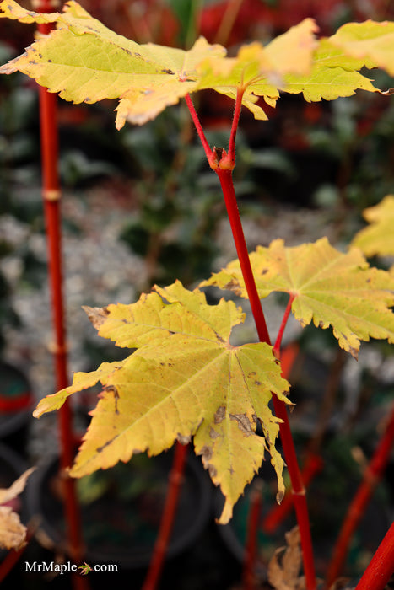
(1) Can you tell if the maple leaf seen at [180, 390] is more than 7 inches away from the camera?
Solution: Yes.
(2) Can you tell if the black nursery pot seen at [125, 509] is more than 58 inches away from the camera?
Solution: No.
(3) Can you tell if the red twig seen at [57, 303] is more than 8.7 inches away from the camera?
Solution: Yes.
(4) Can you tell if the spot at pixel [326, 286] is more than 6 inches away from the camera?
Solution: Yes.
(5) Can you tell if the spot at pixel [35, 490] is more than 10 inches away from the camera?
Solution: Yes.
